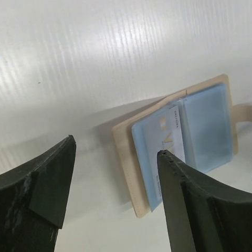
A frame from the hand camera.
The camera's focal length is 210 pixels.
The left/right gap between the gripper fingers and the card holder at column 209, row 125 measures 10.3 centimetres right.
